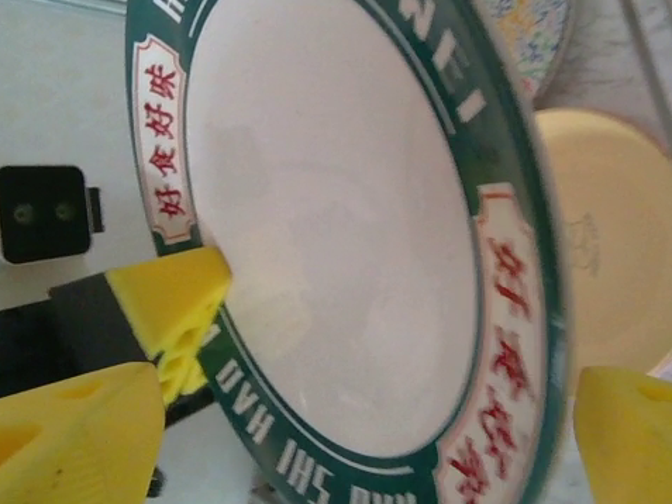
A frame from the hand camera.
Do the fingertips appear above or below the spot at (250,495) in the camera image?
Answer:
In the camera image, the fingertips are above the spot at (250,495).
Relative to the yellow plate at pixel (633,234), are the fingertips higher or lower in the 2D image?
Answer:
The fingertips are lower in the 2D image.
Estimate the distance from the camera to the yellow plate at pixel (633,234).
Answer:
From the lens, the yellow plate at pixel (633,234) is about 36.7 cm away.
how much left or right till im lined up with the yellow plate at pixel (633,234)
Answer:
For the fingers to line up with the yellow plate at pixel (633,234), the hand should shift 17.5 cm right.
